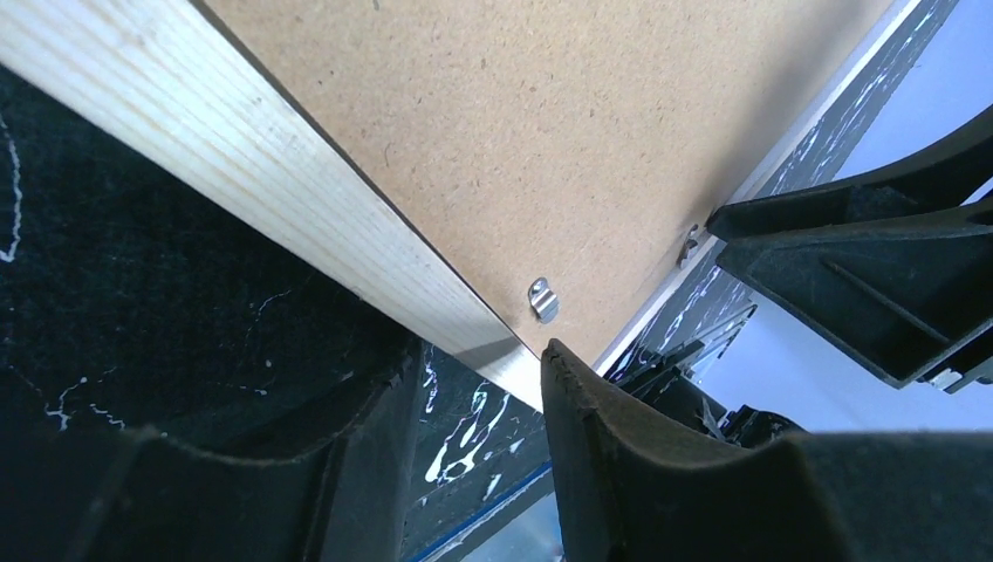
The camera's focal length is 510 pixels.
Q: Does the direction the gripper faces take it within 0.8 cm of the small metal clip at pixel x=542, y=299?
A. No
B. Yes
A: A
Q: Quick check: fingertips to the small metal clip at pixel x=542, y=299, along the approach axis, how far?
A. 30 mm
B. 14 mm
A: B
